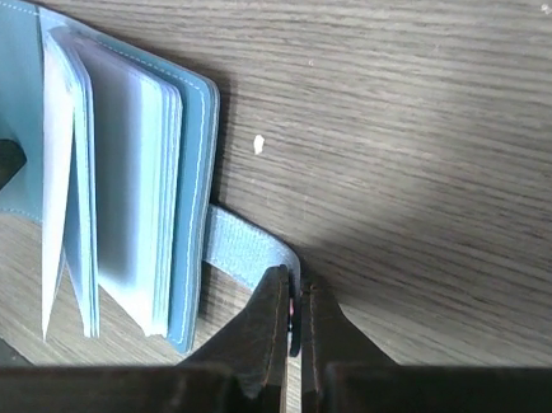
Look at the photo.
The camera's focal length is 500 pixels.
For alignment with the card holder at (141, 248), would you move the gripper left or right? left
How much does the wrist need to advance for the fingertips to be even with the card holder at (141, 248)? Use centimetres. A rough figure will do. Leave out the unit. 2
